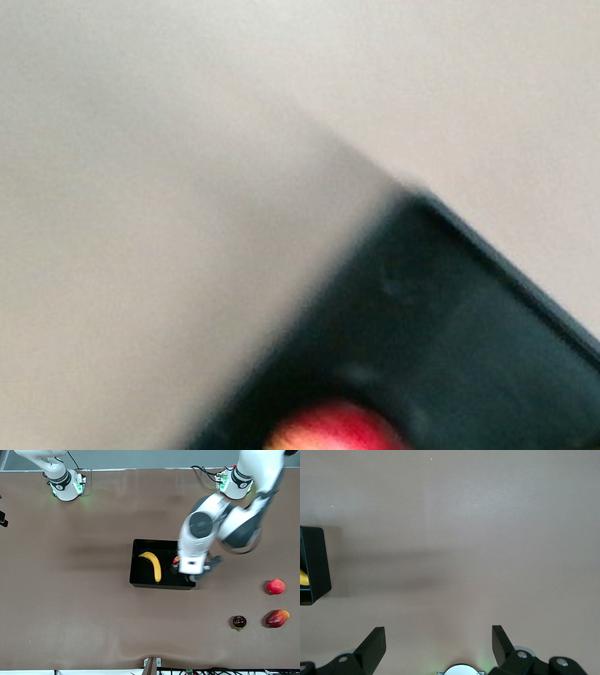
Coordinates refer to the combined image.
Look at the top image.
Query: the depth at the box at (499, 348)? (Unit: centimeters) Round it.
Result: ~39 centimeters
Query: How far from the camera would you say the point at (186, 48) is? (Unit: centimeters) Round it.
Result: ~42 centimeters
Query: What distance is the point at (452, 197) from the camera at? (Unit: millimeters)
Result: ~395 millimeters
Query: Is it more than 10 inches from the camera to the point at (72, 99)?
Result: Yes
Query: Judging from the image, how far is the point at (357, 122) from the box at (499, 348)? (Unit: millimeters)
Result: ~143 millimeters
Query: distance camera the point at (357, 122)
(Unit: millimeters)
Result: ~405 millimeters
